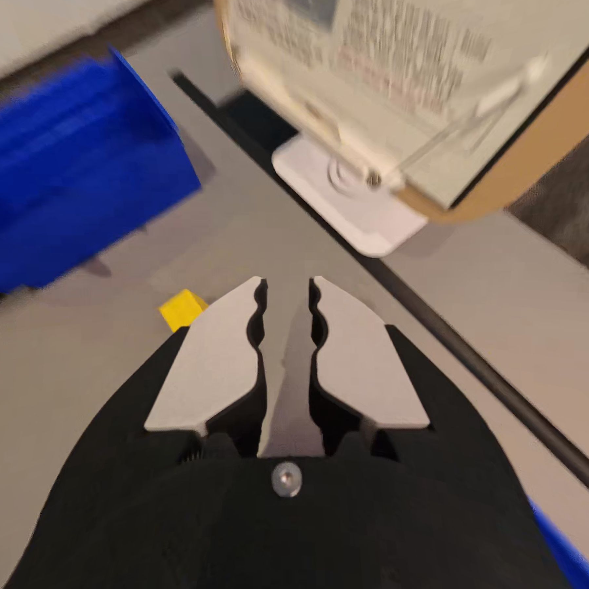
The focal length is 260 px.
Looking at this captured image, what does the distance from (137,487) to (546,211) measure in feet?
5.018

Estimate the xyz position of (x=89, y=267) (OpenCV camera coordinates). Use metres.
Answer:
(-0.287, -0.038, 0.365)

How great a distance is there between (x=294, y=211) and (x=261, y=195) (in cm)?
5.6

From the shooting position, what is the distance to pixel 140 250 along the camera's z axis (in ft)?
1.201

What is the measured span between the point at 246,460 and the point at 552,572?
54mm

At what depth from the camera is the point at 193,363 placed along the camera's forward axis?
7.9 cm

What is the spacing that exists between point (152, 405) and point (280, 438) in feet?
0.778

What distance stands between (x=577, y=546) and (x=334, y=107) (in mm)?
411

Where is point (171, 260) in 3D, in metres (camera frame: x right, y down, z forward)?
(-0.168, -0.047, 0.356)

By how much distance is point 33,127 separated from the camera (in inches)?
14.64

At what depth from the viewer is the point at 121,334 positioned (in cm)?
32.7

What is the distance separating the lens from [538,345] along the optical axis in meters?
0.275

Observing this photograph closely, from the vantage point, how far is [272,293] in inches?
12.78

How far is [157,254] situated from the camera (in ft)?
1.186

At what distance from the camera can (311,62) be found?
0.210m

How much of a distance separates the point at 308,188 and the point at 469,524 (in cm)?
37.2

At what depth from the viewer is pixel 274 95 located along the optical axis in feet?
0.772

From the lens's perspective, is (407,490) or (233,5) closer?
(407,490)

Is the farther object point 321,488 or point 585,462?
point 585,462

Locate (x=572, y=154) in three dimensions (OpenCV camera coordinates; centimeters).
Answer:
(120.5, -60.7, 116.6)

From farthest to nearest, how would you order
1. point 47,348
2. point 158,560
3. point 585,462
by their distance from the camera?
1. point 47,348
2. point 585,462
3. point 158,560

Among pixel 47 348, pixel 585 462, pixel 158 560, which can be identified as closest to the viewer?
pixel 158 560

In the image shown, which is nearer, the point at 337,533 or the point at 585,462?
the point at 337,533
